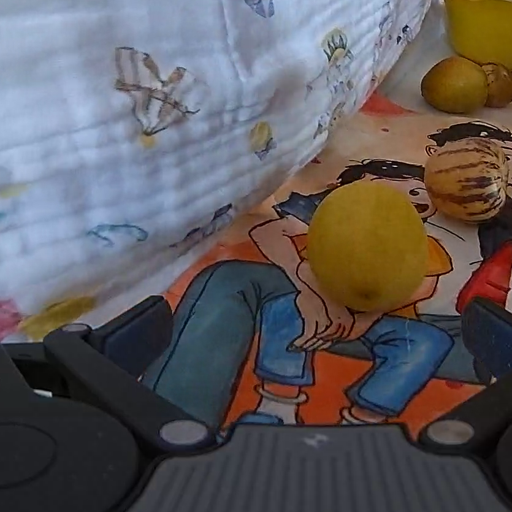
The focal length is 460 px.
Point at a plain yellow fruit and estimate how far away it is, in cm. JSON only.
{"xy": [366, 239], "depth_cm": 17.8}
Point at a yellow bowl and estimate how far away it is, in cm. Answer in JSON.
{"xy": [489, 29], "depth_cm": 48.7}
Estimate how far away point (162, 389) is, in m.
0.151
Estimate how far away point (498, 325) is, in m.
0.105
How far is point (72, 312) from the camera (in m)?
0.128
